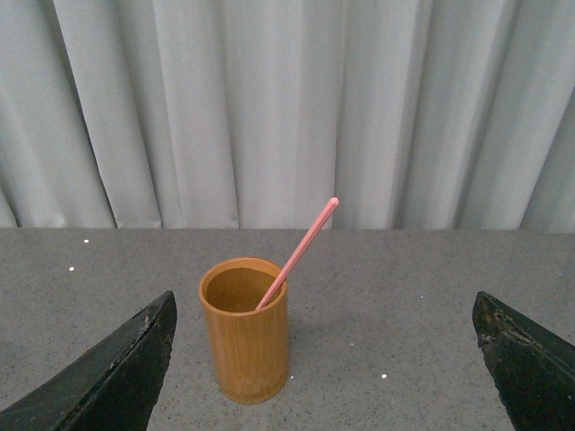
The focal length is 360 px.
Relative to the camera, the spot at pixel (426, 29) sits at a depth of 20.2 inches.
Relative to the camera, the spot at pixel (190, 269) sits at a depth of 21.6 inches.
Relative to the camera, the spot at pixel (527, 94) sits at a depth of 21.9 inches.
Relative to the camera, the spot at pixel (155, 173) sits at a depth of 24.3 inches.
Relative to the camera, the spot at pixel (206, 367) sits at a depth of 15.8 inches.
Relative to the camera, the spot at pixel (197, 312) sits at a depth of 18.6 inches.
